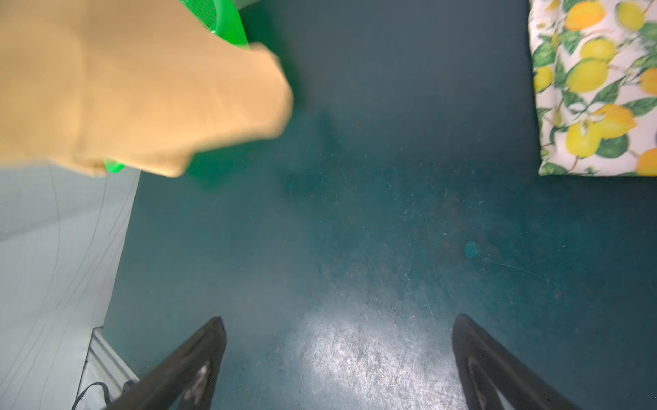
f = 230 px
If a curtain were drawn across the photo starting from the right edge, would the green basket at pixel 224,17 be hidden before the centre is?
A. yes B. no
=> B
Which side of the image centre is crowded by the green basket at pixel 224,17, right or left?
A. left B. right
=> A
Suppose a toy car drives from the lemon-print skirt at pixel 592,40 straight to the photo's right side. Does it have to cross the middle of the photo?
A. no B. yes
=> A
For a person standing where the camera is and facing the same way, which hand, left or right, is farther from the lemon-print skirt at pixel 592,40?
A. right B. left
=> B
